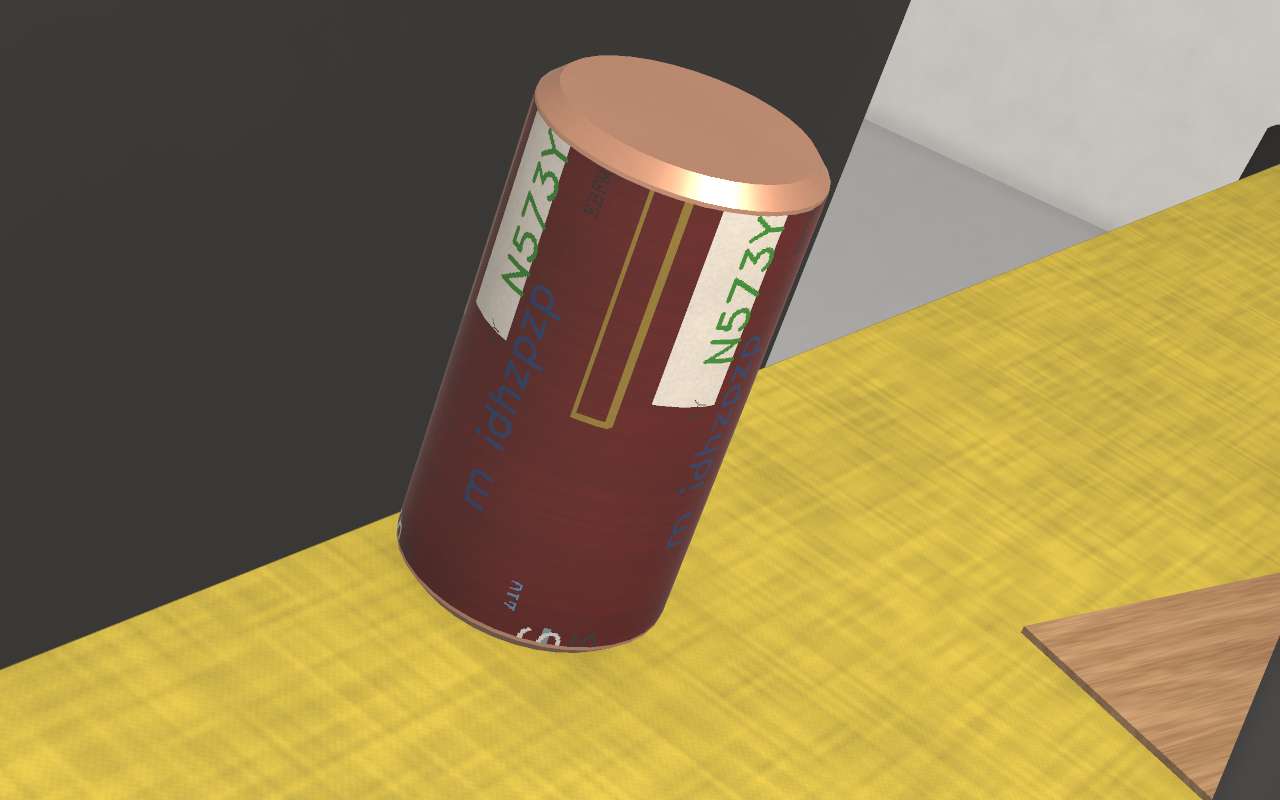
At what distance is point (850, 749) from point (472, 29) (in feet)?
1.390

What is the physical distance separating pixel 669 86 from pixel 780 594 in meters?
0.141

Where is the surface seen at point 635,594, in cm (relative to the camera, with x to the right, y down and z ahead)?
(-0.1, 4.4, 49.5)

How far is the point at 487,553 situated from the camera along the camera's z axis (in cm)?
48.5

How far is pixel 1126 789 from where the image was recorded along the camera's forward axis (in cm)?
52.6

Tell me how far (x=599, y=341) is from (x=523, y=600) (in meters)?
0.067

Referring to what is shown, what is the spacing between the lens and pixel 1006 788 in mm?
511

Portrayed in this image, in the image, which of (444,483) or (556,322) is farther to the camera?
(444,483)

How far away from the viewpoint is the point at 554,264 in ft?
1.492

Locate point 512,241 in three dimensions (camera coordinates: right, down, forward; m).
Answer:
(-0.027, -0.033, 0.464)

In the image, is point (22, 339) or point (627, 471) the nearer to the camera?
point (627, 471)

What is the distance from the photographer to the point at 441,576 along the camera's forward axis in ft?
1.620

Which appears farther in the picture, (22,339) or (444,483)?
(22,339)

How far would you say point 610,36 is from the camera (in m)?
0.928

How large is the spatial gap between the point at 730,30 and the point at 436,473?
555 millimetres

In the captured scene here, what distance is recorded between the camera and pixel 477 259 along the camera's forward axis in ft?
3.083

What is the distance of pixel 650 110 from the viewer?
1.519 ft

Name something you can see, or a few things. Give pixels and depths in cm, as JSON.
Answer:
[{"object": "can", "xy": [607, 350], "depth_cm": 45.7}]
